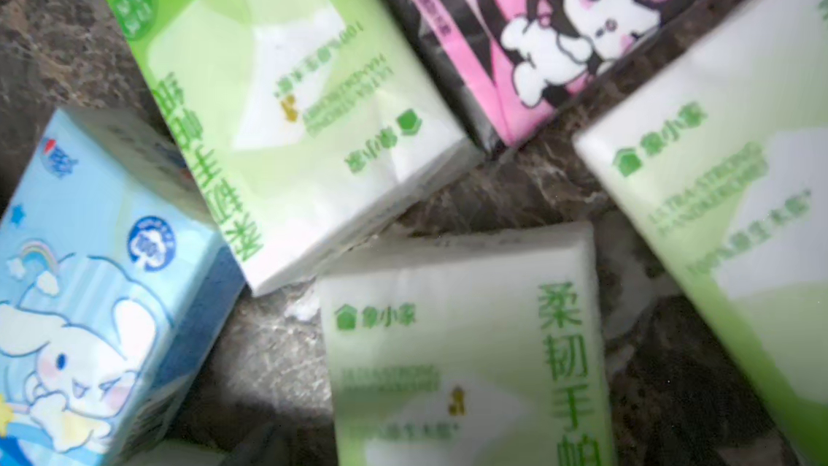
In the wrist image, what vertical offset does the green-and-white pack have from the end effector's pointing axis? Up 16mm
